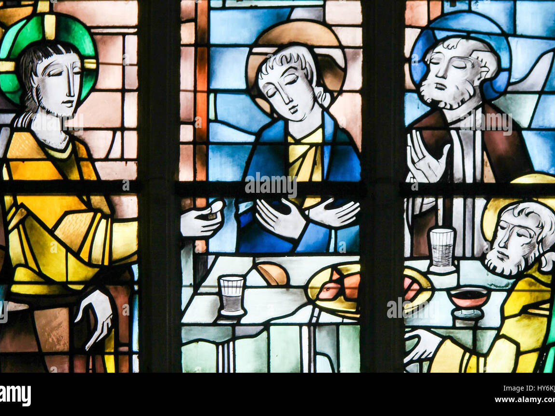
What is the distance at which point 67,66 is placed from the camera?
435 cm

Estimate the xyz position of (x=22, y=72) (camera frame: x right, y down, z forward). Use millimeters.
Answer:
(-1433, -760, 4344)

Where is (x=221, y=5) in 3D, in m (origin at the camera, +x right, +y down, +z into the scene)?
(-0.32, -1.16, 4.43)

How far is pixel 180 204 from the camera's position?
428cm

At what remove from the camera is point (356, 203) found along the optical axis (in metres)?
4.30

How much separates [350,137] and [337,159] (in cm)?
15

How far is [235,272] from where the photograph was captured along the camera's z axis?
4240mm

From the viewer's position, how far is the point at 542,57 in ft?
14.5

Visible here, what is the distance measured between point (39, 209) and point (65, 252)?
0.92 feet

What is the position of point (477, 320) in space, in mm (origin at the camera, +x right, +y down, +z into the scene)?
(1089, 612, 4224)

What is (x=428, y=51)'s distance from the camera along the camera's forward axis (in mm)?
4398

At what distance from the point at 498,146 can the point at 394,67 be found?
734 mm

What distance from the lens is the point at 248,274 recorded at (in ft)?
13.9

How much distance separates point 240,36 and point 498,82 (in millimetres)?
1482

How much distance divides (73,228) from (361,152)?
64.7 inches

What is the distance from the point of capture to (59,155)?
431cm

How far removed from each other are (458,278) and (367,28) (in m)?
1.48

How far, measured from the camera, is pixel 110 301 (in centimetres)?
420
